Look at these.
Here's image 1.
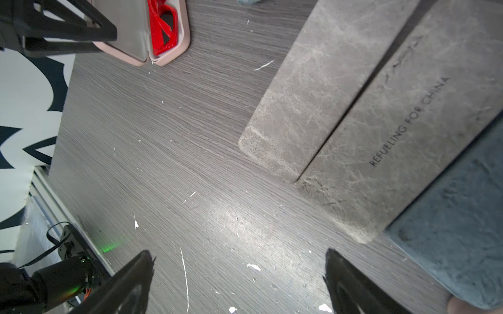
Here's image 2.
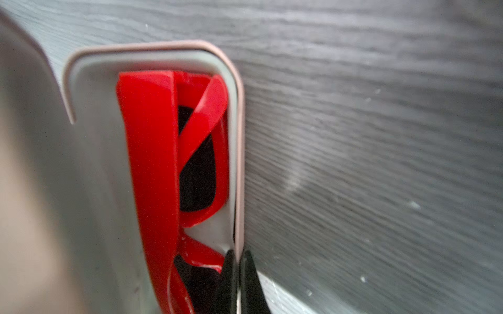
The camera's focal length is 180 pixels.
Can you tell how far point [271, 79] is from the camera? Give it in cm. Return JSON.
{"result_cm": 6.1}

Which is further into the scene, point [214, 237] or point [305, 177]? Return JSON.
{"result": "point [214, 237]"}

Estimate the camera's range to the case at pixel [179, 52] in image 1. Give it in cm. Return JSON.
{"result_cm": 24.1}

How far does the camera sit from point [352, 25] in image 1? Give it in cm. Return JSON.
{"result_cm": 13.2}

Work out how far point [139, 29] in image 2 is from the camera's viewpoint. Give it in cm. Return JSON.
{"result_cm": 8.6}

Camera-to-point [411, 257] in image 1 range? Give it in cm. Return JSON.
{"result_cm": 11.8}

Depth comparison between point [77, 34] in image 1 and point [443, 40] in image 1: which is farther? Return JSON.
{"result": "point [77, 34] in image 1"}

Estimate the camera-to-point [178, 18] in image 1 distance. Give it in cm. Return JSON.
{"result_cm": 23.6}

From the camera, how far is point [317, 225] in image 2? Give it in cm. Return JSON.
{"result_cm": 6.9}

